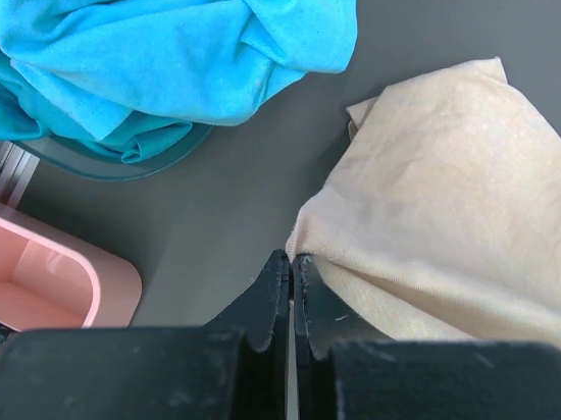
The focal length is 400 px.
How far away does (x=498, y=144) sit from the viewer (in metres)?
0.28

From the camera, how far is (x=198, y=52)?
0.20 metres

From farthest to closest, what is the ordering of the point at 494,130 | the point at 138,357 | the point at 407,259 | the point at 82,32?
the point at 494,130 → the point at 407,259 → the point at 82,32 → the point at 138,357

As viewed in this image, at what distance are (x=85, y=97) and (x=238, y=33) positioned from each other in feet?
0.28

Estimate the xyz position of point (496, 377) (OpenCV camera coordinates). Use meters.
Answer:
(0.017, 0.013, 0.031)

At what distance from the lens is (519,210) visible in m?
0.28

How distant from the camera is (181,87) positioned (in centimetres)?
20.1

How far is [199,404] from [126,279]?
281 mm

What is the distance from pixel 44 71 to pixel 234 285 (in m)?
0.19

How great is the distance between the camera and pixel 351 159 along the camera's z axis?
11.50 inches

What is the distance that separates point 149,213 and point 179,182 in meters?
0.04

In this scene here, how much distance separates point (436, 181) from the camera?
286mm

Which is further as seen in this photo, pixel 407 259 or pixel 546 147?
pixel 546 147

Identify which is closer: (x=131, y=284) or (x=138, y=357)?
(x=138, y=357)

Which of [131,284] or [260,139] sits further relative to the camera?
[260,139]

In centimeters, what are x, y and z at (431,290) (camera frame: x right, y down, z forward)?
(9.7, 5.1, 25.1)

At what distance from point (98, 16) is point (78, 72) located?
0.03 meters

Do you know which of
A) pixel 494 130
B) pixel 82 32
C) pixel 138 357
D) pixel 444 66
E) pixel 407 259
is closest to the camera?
pixel 138 357

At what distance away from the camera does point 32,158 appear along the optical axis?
34.2 centimetres

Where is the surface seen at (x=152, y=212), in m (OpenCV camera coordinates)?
(-0.104, 0.002, 0.326)

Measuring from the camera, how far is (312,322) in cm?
8.1

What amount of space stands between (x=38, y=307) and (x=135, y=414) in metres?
0.33

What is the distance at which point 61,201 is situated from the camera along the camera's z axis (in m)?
0.34
